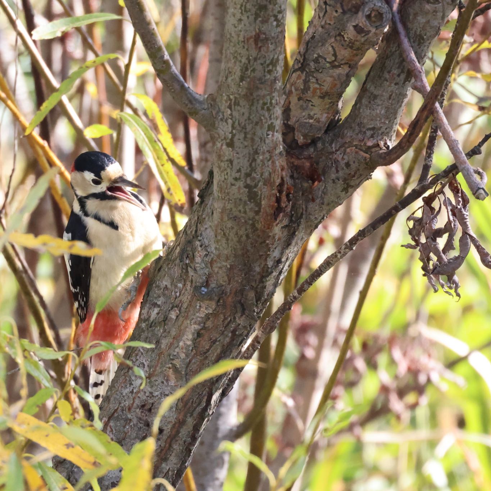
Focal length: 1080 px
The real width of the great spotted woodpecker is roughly 77 mm.
